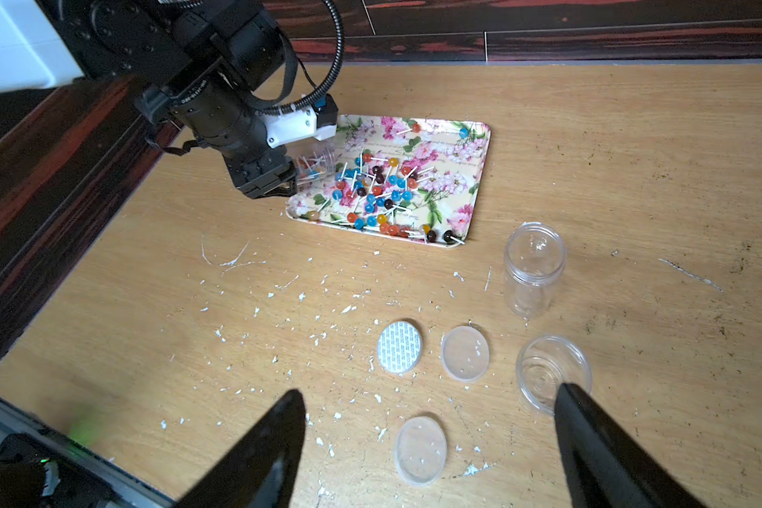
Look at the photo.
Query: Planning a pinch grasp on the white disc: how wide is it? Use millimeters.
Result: around 54 millimeters
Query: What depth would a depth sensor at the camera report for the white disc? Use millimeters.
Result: around 372 millimeters
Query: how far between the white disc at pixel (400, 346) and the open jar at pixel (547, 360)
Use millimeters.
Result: around 165 millimeters
